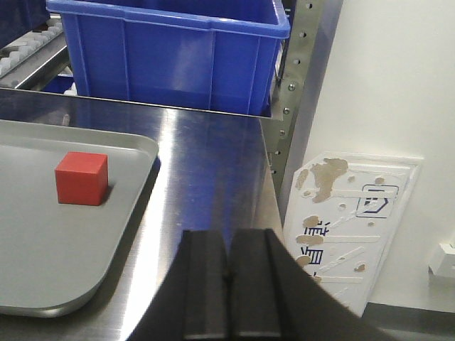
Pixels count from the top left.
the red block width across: 4 cm
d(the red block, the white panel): 79 cm
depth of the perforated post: 70 cm
